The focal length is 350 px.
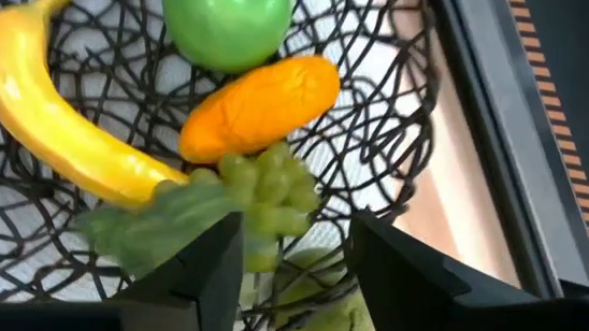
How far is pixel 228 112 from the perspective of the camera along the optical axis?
0.207 meters

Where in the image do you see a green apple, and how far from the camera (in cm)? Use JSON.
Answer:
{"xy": [227, 18], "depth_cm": 19.4}

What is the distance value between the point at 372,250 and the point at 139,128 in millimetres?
205

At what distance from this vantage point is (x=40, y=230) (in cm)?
22.0

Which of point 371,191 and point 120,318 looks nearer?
point 120,318

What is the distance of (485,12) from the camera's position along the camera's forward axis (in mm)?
1424

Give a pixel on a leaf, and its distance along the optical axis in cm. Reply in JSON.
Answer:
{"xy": [170, 227], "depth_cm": 16.1}

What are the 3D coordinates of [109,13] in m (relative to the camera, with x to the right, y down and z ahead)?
(-0.132, -0.108, 0.241)

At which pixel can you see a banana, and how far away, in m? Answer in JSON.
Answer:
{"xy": [59, 119], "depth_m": 0.189}

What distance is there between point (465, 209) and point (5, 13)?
0.371 m

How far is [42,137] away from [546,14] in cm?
187.4

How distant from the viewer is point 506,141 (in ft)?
1.060

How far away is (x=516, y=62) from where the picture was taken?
144.9 cm

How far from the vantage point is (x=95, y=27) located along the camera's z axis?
23.6 centimetres

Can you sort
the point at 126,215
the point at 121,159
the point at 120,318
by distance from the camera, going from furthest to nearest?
the point at 121,159, the point at 126,215, the point at 120,318

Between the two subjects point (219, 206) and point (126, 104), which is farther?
point (126, 104)

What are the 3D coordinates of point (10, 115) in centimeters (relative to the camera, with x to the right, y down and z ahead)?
(-15.9, -2.8, 18.4)

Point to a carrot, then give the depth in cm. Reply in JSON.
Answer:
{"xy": [258, 102], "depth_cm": 20.8}

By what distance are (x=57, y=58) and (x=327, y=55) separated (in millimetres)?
198

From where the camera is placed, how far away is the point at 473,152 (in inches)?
12.99

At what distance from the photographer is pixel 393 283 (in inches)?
3.09
